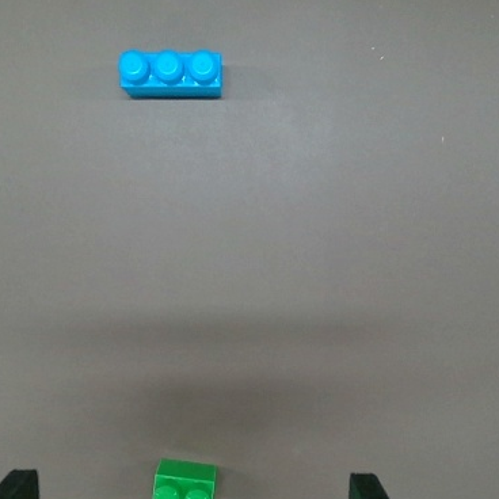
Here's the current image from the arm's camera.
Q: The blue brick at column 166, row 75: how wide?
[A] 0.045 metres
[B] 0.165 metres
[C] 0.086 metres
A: A
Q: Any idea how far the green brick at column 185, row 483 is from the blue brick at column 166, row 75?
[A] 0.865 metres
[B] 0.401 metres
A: B
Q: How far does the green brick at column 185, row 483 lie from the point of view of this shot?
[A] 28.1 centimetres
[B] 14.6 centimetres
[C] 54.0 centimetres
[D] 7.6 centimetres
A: C
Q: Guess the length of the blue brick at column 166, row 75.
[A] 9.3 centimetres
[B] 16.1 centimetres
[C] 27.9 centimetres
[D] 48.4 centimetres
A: A
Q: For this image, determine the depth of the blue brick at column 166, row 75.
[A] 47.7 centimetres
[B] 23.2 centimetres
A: A
